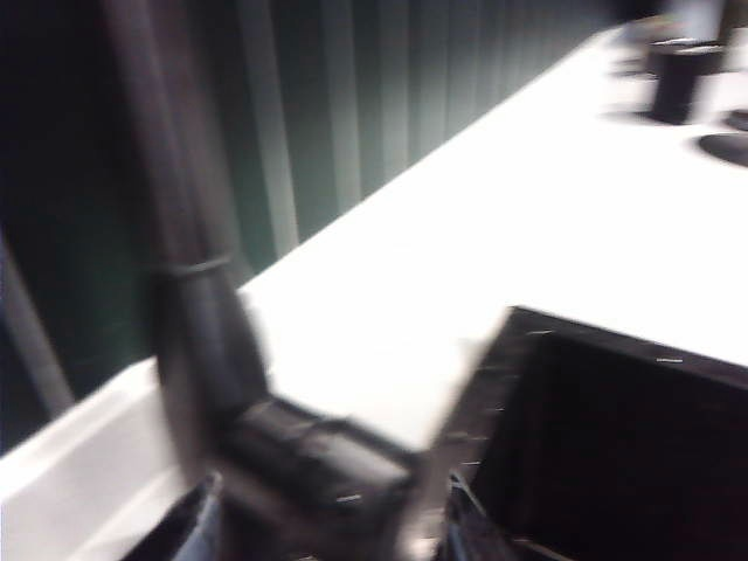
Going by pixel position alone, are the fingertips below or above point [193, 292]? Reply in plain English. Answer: The fingertips appear below point [193, 292] in the 2D image.
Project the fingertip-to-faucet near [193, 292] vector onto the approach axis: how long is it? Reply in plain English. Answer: 2.7in in the pointing direction.
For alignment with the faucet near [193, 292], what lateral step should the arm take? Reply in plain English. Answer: Probably 1.8in left.
